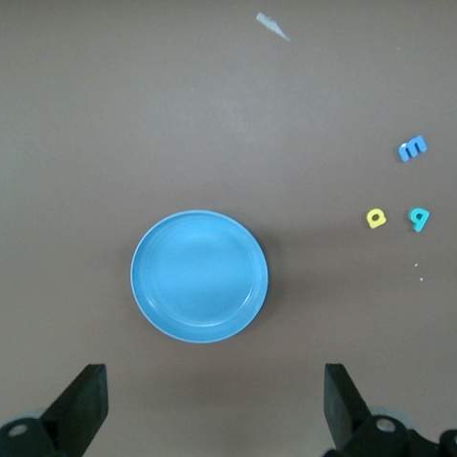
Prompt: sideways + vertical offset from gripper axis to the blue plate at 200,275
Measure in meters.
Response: 0.049 m to the left, 0.035 m down

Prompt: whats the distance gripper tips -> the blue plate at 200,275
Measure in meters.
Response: 0.385 m

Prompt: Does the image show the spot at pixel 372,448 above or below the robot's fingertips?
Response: below

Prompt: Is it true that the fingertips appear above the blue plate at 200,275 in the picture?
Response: no

